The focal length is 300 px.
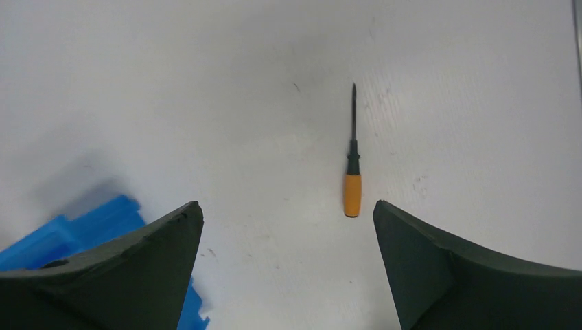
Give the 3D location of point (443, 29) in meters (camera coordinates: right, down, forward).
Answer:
(0.168, -0.153, 0.326)

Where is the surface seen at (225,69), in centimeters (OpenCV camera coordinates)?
(-8.2, -12.3, 36.9)

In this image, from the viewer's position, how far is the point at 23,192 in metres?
0.461

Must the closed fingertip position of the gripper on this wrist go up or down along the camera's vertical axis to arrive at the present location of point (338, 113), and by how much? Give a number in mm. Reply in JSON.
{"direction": "up", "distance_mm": 84}

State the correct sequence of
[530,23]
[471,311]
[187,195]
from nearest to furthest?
[471,311], [530,23], [187,195]

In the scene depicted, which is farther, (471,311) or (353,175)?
(353,175)

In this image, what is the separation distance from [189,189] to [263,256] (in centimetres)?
14.3

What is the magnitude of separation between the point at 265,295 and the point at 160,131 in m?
0.283

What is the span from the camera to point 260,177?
0.398 meters

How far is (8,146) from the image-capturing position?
44.3 cm

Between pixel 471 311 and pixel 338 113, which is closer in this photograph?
pixel 471 311

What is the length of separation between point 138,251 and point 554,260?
490 mm

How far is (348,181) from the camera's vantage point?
37.3 cm

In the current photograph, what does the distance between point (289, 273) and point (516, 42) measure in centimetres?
39.8

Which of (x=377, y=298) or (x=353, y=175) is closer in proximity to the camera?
(x=353, y=175)

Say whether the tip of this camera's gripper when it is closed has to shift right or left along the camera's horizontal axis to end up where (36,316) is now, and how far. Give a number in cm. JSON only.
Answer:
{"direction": "left", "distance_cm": 4.7}

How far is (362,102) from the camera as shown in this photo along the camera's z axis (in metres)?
0.356

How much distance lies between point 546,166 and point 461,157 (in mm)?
98

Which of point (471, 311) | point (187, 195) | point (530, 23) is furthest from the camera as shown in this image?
point (187, 195)

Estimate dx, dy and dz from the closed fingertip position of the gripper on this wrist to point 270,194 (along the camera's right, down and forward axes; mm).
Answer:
(-28, 18, 253)

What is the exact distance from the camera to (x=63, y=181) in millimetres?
445

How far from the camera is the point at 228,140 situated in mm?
390

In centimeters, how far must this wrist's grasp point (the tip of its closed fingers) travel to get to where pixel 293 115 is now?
23.6

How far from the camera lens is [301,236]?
413 mm

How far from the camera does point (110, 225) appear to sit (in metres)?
0.369

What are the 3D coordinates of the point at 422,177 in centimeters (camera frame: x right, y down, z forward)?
(16.4, 1.2, 36.9)

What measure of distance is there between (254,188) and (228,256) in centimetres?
11.6
